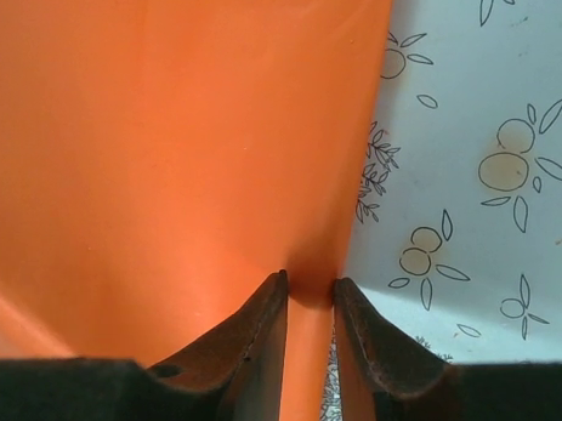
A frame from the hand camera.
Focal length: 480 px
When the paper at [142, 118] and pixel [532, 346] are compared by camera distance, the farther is the paper at [142, 118].
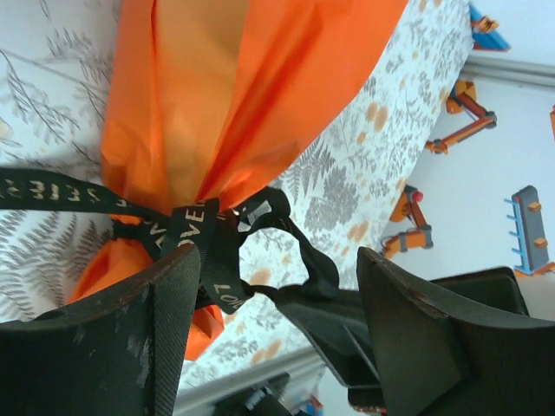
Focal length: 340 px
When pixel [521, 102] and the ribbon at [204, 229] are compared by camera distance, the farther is pixel [521, 102].
